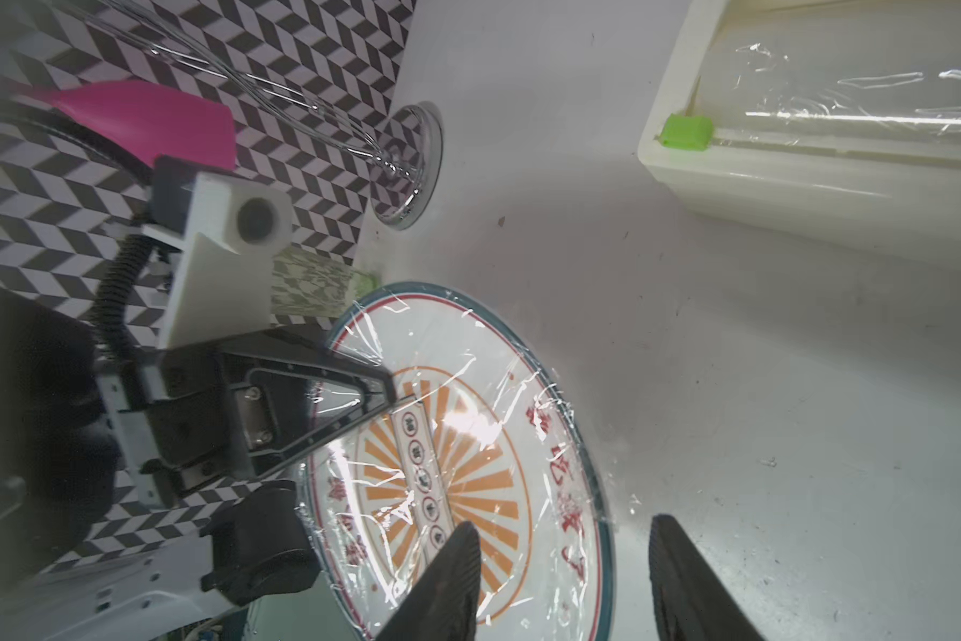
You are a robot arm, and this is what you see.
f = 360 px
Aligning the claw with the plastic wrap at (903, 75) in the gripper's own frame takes 12 centimetres right and 10 centimetres up.
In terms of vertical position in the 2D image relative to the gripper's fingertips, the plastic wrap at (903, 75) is further up.
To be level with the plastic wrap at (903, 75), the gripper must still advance 8 centimetres.
